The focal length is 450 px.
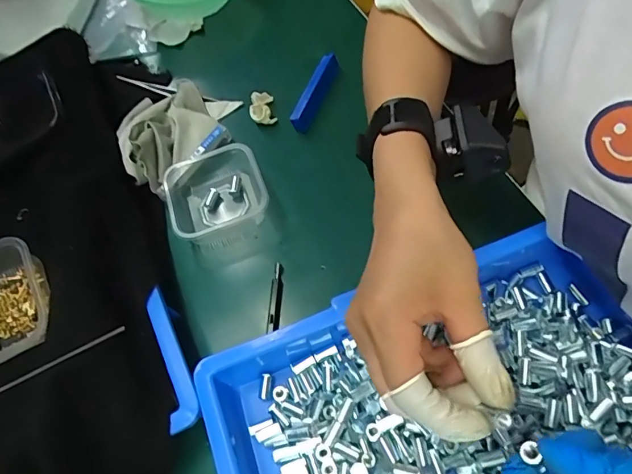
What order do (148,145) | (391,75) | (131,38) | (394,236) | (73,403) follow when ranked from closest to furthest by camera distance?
(394,236)
(73,403)
(391,75)
(148,145)
(131,38)

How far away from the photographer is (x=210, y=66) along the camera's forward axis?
1.721 ft

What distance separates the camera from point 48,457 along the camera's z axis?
0.868 feet

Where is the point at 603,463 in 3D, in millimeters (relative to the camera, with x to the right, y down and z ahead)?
(120, 94, 188)

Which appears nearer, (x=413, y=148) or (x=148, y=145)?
(x=413, y=148)

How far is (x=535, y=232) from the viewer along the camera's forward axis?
30.8 centimetres

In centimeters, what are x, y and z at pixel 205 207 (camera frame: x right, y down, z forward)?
(-9.9, -2.7, 40.6)

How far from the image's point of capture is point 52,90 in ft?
1.254

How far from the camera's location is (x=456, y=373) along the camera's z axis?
0.779 feet

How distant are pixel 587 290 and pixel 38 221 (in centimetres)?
42.4

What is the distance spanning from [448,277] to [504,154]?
0.113 metres

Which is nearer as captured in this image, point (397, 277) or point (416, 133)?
point (397, 277)

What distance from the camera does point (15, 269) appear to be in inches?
13.24

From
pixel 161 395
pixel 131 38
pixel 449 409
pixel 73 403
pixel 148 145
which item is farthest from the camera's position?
pixel 131 38

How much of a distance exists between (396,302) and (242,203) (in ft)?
0.774

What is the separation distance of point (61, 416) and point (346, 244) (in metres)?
0.237

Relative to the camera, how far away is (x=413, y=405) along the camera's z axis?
20.4 cm

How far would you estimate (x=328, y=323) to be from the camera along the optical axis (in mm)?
301

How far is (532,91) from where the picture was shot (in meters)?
0.256

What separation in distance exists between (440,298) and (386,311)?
0.093 ft

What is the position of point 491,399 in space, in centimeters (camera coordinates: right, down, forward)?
(8.1, 7.5, 20.9)

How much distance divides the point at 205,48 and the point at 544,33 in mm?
401

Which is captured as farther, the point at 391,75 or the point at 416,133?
the point at 391,75
